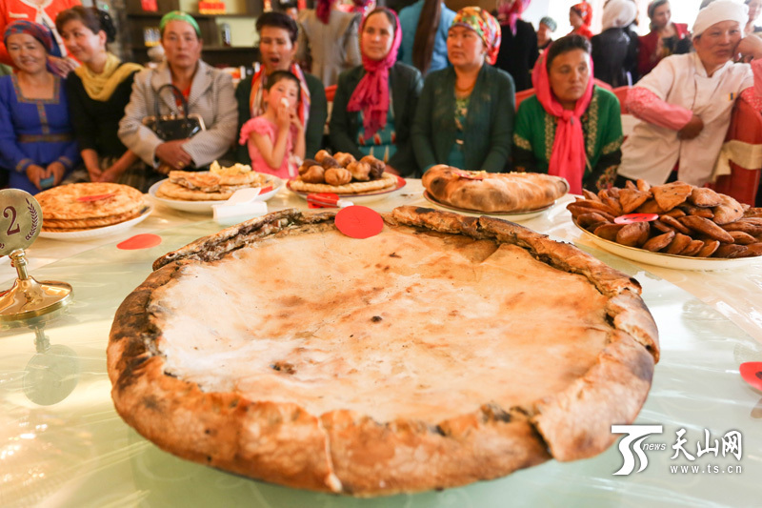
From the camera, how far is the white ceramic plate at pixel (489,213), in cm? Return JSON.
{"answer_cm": 106.9}
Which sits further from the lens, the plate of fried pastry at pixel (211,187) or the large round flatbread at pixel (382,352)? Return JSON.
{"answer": "plate of fried pastry"}
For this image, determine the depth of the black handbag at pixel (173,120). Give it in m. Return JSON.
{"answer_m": 2.010}
